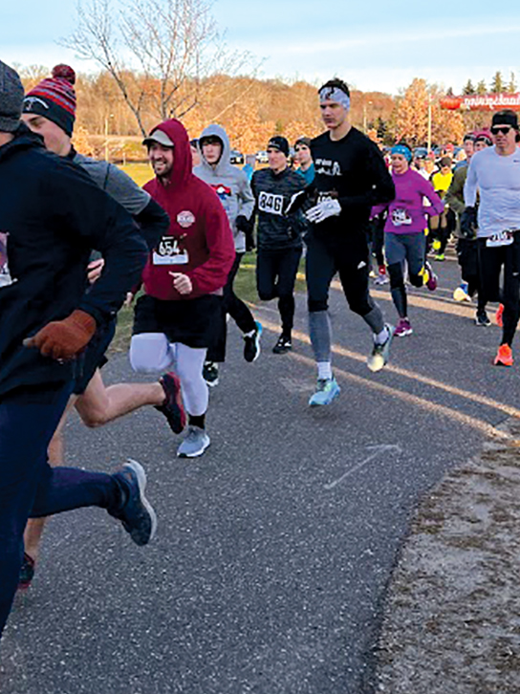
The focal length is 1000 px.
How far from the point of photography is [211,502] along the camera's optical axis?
16.5 ft

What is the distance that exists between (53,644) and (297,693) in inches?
34.4

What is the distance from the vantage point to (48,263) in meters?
3.01

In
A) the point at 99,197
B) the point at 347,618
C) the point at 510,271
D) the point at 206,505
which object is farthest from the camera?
the point at 510,271

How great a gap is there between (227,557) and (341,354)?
16.2 feet

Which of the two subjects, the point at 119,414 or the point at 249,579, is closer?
the point at 249,579

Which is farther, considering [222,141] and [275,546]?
[222,141]

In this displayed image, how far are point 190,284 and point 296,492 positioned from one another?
1.32 metres

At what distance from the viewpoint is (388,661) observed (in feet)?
11.5

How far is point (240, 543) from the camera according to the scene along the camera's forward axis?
4.49m

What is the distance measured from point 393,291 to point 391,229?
0.90 meters

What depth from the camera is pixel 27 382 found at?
298 cm

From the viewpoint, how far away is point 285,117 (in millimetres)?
77760

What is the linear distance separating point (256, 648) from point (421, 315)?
850 centimetres

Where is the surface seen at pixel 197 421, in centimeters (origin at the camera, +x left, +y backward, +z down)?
(37, -594, 43)

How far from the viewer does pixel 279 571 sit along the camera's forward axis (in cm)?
420

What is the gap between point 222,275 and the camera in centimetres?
582

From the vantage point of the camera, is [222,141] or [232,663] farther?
[222,141]

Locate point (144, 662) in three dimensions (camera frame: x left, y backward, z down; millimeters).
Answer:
(388, -3406, 1046)

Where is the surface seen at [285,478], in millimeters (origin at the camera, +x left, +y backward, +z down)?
(-129, -5433, 694)

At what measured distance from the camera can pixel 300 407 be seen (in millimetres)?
7101

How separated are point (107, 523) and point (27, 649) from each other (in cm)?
122

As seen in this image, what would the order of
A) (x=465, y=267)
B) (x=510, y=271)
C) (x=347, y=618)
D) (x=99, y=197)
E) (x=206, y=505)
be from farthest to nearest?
(x=465, y=267)
(x=510, y=271)
(x=206, y=505)
(x=347, y=618)
(x=99, y=197)
